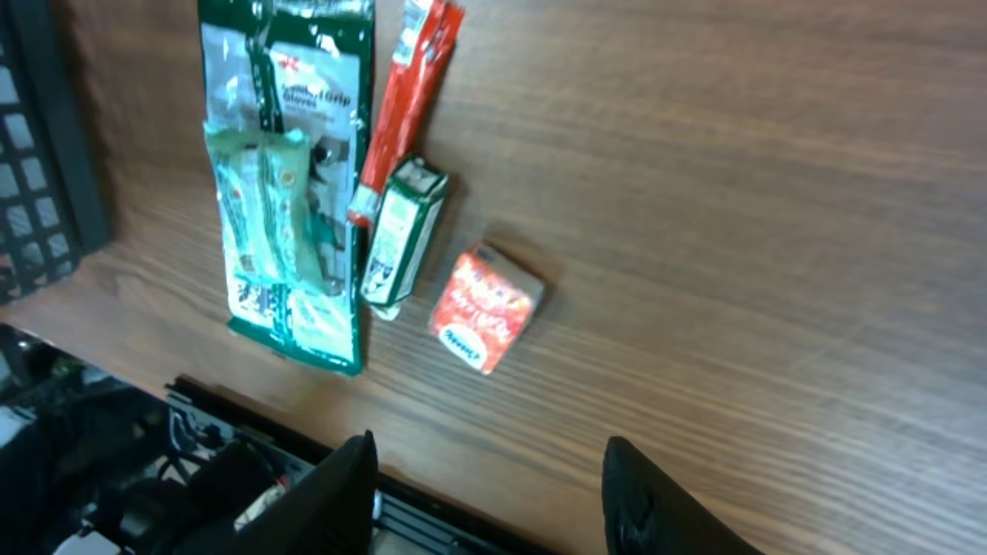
The span of the green-and-white carton along its longest direction is 0.10 metres.
Width-wise, the green-and-white carton comes in at 0.03 metres.
